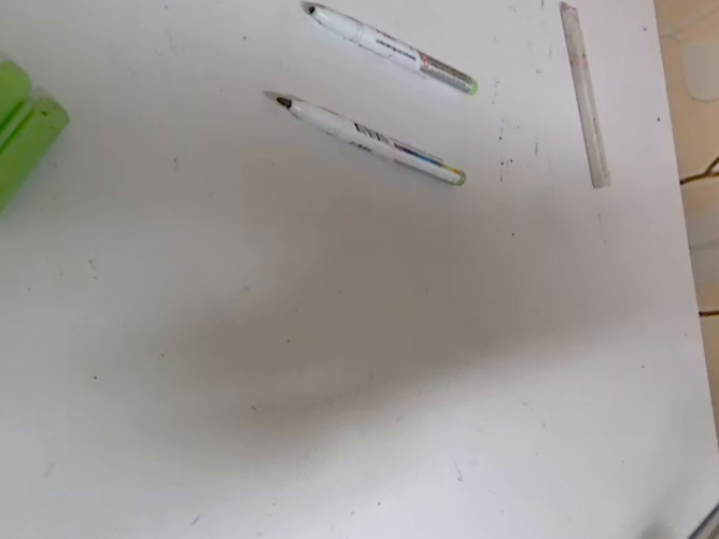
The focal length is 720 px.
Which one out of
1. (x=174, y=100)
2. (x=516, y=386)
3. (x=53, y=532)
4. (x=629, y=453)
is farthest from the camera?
(x=629, y=453)

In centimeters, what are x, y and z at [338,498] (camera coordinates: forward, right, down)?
(33.3, -0.9, 10.2)

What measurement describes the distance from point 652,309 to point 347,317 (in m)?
0.379

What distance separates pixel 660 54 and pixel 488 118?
34.9 centimetres

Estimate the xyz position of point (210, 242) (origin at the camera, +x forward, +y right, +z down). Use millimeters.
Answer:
(309, -59, -9)

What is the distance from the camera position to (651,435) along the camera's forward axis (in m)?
0.587

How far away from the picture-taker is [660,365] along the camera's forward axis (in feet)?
2.036

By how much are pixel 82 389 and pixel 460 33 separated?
0.315 m

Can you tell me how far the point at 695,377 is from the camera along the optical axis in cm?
68.2

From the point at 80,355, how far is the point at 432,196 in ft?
0.725

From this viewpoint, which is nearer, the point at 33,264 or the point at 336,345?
the point at 33,264

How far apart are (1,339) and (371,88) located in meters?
0.223

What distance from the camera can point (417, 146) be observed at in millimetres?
418

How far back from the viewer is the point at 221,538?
11.32 inches

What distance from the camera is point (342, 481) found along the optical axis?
336mm

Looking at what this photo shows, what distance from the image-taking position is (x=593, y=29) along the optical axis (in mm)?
611

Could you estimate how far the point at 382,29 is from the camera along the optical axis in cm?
41.1

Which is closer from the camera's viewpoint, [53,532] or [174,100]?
[53,532]

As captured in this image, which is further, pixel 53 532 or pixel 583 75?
pixel 583 75

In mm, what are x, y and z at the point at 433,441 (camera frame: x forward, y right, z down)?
(386, 42, 89)

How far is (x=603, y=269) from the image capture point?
1.847 feet

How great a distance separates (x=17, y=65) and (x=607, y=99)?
0.487 meters

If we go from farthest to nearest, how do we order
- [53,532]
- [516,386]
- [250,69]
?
[516,386] > [250,69] > [53,532]
